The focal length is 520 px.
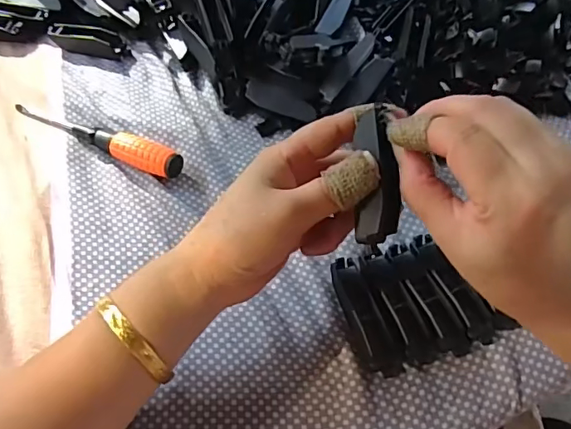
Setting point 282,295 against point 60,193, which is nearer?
point 282,295

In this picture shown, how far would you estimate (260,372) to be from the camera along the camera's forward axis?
308 mm

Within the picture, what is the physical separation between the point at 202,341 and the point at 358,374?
97 millimetres

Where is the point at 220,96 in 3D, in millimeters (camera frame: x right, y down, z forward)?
(-53, -95, 418)

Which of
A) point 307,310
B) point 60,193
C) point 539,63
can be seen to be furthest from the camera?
point 539,63

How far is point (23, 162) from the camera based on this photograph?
39.3 cm

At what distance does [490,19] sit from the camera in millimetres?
431

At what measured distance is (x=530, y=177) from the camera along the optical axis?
206 millimetres

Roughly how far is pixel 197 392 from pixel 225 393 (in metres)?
0.017

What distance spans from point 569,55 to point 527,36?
40 mm

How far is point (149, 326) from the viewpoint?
0.252m

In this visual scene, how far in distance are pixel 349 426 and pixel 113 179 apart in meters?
0.240

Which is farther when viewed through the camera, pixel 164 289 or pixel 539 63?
pixel 539 63

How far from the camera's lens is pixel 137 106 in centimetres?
41.8

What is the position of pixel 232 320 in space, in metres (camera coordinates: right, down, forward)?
(-0.033, 0.067, 0.325)

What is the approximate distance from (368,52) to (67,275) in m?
0.271

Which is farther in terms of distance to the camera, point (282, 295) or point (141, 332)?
point (282, 295)

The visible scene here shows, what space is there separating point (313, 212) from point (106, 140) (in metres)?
0.208

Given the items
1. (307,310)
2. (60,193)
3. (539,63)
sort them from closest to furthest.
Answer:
(307,310) < (60,193) < (539,63)

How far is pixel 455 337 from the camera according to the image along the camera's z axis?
0.310m

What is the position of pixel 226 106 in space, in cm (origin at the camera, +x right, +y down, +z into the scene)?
(-4.7, -8.7, 41.6)

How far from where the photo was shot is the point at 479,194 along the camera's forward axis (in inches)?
8.43

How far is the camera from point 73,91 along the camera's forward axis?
42.8cm
